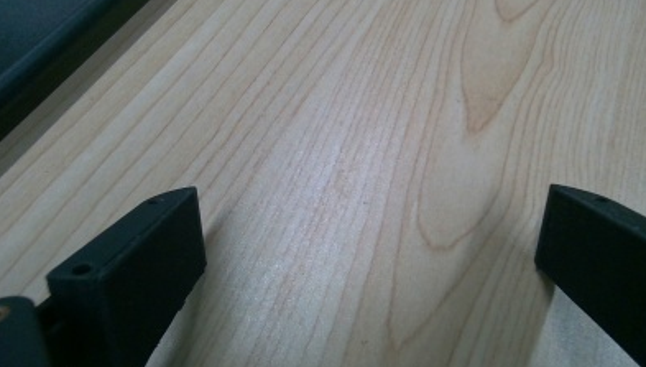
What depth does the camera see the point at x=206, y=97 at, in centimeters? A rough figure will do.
Roughly 15 cm from the viewpoint.

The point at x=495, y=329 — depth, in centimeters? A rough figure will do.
The depth is 11 cm.

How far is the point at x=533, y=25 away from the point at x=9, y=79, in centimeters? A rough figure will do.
Around 22 cm.

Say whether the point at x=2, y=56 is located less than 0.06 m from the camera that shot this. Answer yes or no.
No

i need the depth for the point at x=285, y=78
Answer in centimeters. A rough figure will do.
The depth is 15 cm.

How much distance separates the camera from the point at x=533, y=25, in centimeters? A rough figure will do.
16 cm, roughly.

